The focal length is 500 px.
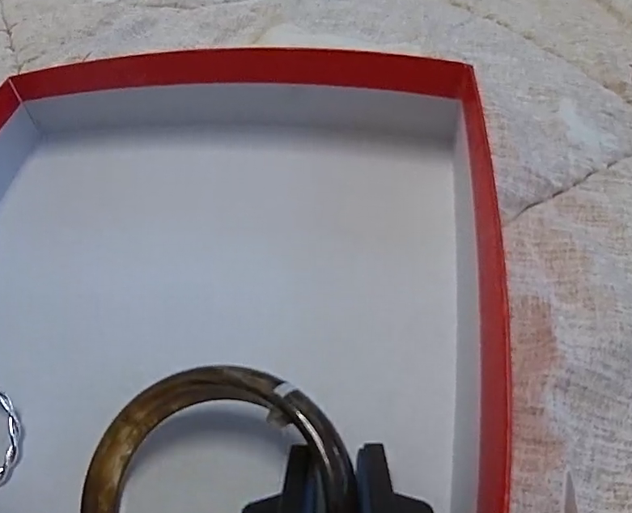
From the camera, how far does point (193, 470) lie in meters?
0.122

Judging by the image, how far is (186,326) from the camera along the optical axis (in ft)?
0.495

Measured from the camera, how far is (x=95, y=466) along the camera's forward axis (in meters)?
0.116

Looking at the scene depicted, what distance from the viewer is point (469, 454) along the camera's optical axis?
0.113 m

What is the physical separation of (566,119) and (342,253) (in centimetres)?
14.2

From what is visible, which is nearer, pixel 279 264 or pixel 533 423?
pixel 533 423

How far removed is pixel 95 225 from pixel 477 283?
5.53 inches

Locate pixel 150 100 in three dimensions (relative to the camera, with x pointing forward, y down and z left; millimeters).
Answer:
(202, -70, 72)

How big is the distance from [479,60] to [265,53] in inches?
5.36

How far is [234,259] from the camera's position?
167 millimetres

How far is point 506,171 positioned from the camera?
188 mm

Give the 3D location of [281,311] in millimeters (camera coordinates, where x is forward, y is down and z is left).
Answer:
(154, 17, 11)

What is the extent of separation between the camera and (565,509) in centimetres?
10.2

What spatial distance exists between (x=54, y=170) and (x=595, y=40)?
0.352 metres

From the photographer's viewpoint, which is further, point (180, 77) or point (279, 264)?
point (180, 77)

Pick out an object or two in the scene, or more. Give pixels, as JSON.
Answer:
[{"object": "brown bangle", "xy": [116, 456]}]

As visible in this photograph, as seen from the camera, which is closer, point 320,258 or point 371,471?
point 371,471

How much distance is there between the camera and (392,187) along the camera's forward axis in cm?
18.8
